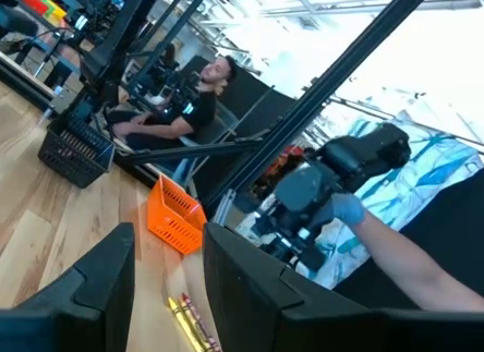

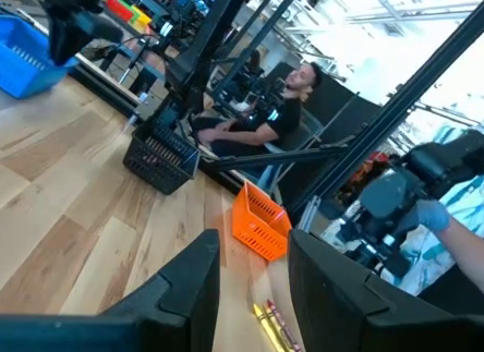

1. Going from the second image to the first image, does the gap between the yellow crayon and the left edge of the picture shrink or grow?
shrink
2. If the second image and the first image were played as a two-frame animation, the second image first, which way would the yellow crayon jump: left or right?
left
